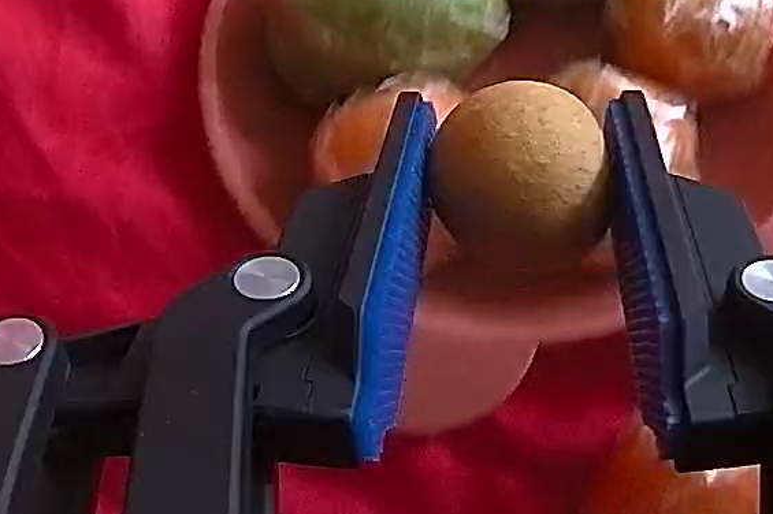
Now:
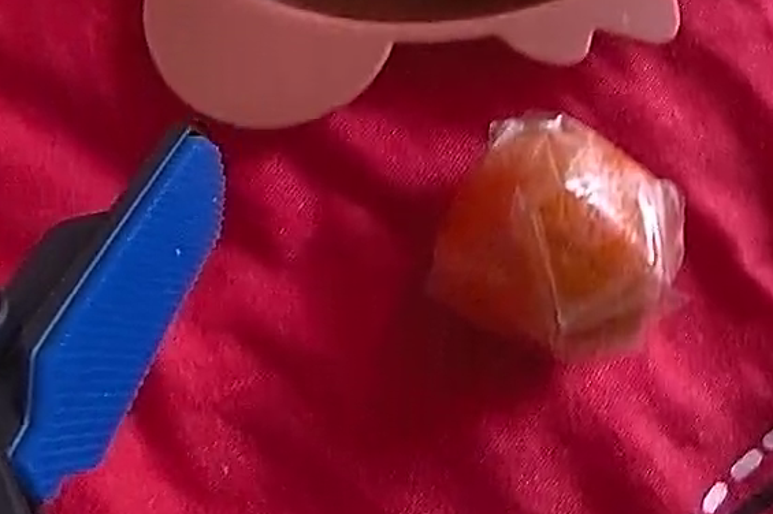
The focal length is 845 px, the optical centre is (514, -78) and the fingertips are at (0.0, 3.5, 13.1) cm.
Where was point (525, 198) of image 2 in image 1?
[675, 496]
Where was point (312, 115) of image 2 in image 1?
[471, 418]
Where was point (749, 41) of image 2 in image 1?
out of view
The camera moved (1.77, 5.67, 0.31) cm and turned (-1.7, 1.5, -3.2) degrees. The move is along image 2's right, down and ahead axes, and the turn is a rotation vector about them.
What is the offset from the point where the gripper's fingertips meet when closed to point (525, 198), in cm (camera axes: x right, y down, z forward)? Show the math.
Same point in image 1: (675, 496)
Lens distortion: too large to triangulate
Estimated depth ≈ 12.5 cm
Right of the camera = (x - centre x) * depth / focal length = (525 - 514) * 12.5 / 845 = 0.2 cm
Down from the camera = (y - centre y) * depth / focal length = (198 - (-78)) * 12.5 / 845 = 4.1 cm
Offset = (right, down, depth) - fingertips = (0.2, 4.1, 12.5) - (0.0, 3.5, 13.1) = (0.2, 0.6, -0.6) cm
Between the fingers? yes
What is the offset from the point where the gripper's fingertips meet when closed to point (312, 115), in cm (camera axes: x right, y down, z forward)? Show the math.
Same point in image 1: (471, 418)
Lens distortion: too large to triangulate
Estimated depth ≈ 14.2 cm
Right of the camera ≈ -3.5 cm
Down from the camera ≈ 3.4 cm
Offset = (right, down, depth) - fingertips = (-3.5, 3.4, 14.2) - (0.0, 3.5, 13.1) = (-3.5, -0.1, 1.1) cm
Between the fingers? maybe
